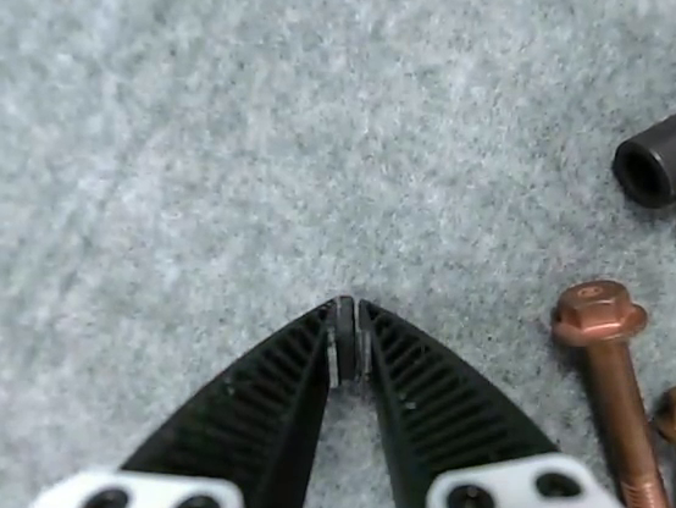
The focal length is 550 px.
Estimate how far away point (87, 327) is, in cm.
11.6
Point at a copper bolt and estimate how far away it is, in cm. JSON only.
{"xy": [598, 315], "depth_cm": 11.7}
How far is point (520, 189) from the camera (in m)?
0.127
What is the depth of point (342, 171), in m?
0.121
